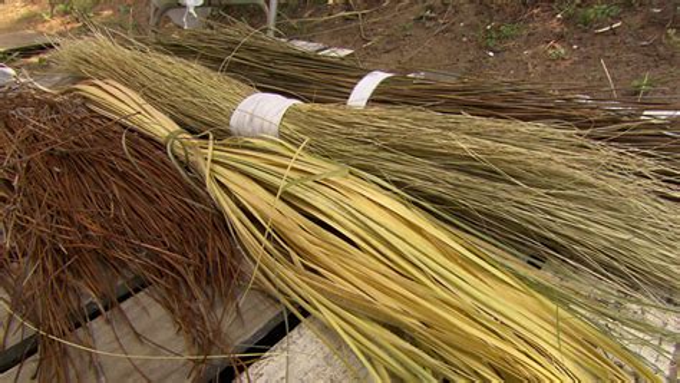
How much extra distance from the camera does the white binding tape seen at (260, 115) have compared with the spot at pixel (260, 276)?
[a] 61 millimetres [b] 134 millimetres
b
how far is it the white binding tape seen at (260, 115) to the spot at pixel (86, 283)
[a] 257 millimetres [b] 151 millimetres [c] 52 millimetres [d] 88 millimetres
a
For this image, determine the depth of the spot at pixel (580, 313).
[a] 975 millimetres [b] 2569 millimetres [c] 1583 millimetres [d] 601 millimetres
d
